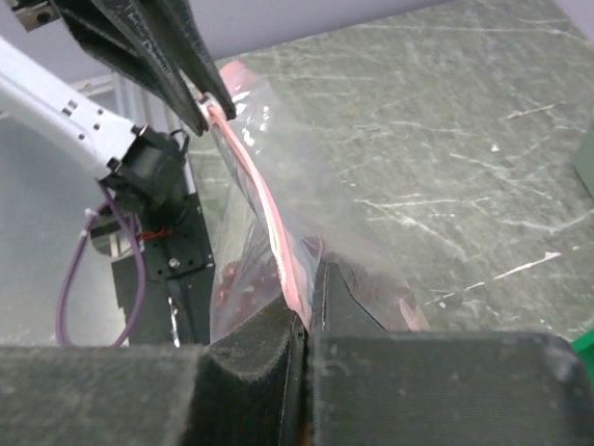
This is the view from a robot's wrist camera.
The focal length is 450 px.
Question: How far does the spot at (18, 56) lie from the point of view of this shot in mm? No need to be exact. Just the number.
Answer: 448

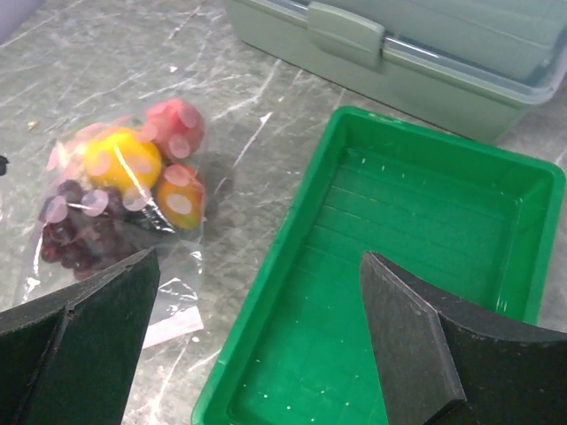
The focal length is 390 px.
Question: How far does the spot at (44, 374) lie from the point of view of this shot in mm? No need to be exact. Just the number.
Answer: 75

